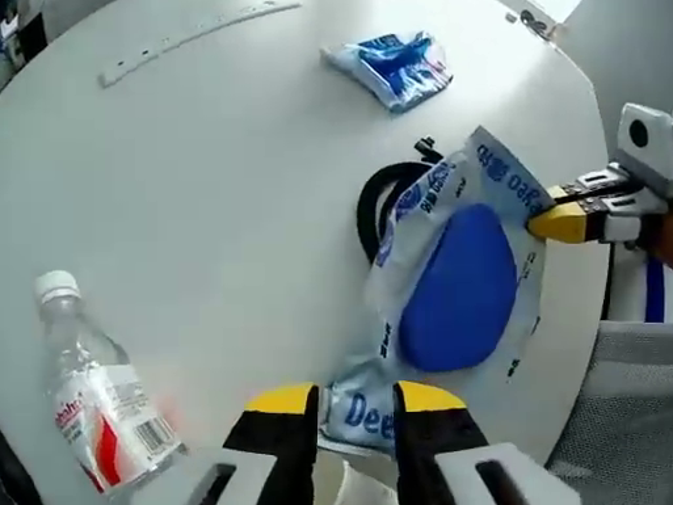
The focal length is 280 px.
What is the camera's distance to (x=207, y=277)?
14.6 centimetres

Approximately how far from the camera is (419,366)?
0.13 m

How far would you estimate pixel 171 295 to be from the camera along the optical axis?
138 mm

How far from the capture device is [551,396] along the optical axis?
0.511ft

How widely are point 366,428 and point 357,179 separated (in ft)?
0.50

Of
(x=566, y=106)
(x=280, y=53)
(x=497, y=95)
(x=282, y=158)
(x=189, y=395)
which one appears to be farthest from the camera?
(x=566, y=106)

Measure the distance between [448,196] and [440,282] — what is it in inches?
2.17

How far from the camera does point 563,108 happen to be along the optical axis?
0.37 metres

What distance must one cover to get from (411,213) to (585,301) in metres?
0.23

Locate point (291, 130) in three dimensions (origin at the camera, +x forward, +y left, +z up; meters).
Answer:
(0.192, 0.034, 0.091)

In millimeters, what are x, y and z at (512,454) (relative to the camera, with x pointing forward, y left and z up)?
(48, -47, -55)

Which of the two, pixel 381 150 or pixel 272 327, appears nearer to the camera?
pixel 272 327

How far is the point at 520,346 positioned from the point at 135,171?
30.0cm

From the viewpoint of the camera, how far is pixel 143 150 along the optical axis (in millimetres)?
165

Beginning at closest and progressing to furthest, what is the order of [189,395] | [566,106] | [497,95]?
[189,395] → [497,95] → [566,106]

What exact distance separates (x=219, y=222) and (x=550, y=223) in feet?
0.74

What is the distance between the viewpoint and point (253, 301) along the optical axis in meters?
0.15

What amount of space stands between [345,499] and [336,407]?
0.136 feet

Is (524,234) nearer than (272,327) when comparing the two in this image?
No

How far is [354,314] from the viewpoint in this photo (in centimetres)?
15.4

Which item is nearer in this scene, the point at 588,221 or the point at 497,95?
the point at 588,221

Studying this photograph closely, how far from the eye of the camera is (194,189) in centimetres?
16.2

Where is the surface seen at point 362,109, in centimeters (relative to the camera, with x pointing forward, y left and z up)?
(21.4, -2.1, 12.3)
